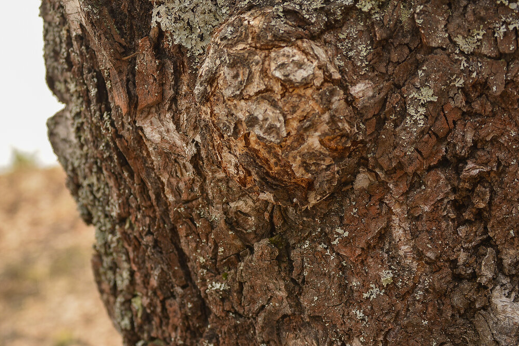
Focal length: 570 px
Tell me the distance from the viewpoint to the knot on tree trunk seen at column 276, row 109.

29.4 centimetres

Please tell me the depth of the spot at column 220, row 67 as seen from the camera.

30.2 centimetres

What's the camera depth reading for the spot at column 374, row 226?

31.9 centimetres

Estimate how far the knot on tree trunk seen at column 276, row 109 lies from the spot at column 374, row 226 in the physical scene.

8.8 centimetres

Quick one: depth of the spot at column 133, row 193?

38.0 centimetres

